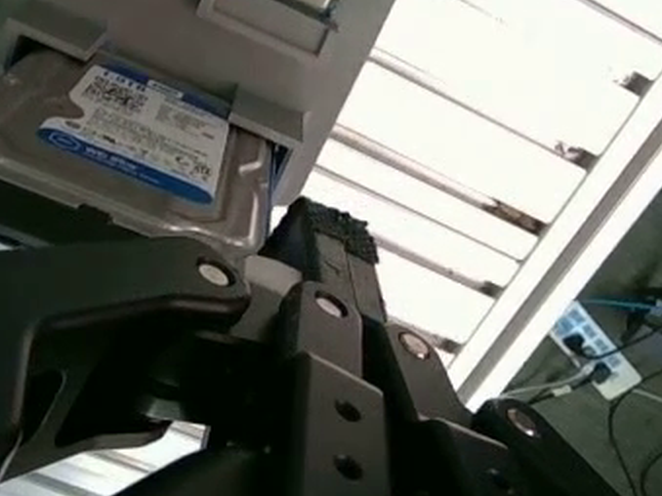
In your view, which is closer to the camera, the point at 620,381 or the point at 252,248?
the point at 252,248

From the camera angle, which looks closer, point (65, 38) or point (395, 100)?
point (65, 38)

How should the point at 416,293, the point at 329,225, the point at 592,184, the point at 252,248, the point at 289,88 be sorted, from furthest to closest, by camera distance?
1. the point at 416,293
2. the point at 592,184
3. the point at 289,88
4. the point at 252,248
5. the point at 329,225

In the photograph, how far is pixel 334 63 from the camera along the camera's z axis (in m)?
0.35

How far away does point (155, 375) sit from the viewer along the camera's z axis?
10.5cm

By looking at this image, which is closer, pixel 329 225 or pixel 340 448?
pixel 340 448

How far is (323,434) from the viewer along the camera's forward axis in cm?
8.6

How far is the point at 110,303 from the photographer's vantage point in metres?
0.09

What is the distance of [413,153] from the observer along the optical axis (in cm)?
37.6

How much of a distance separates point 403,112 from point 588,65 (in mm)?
84

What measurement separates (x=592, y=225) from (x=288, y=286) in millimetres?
298

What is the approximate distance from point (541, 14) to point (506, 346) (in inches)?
6.85

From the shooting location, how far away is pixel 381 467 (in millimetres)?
87

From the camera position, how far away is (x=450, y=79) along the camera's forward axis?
360 mm

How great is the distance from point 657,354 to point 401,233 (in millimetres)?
1150

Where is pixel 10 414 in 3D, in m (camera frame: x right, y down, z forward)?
(-0.030, 0.016, 0.071)

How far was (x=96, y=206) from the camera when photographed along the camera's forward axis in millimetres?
214

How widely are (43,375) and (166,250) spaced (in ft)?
0.09

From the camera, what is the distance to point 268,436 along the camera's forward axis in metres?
0.10

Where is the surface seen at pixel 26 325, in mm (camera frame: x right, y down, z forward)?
(-33, 8, 83)

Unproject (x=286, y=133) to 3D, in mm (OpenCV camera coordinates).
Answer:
(-19, -47, 325)

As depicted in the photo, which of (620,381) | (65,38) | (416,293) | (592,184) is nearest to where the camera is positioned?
(65,38)

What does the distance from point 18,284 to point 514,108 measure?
313 millimetres
